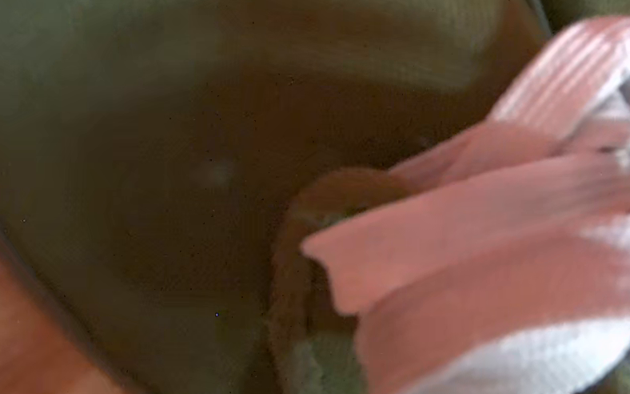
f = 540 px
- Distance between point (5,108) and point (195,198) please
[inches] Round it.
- around 1 inch
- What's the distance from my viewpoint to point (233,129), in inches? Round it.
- around 4 inches
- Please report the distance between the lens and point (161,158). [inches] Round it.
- around 4 inches
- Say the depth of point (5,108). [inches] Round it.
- around 4 inches
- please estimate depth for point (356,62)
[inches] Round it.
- around 4 inches
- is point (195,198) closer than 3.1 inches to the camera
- no
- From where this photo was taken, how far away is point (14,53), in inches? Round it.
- around 4 inches
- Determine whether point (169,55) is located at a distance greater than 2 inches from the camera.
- yes
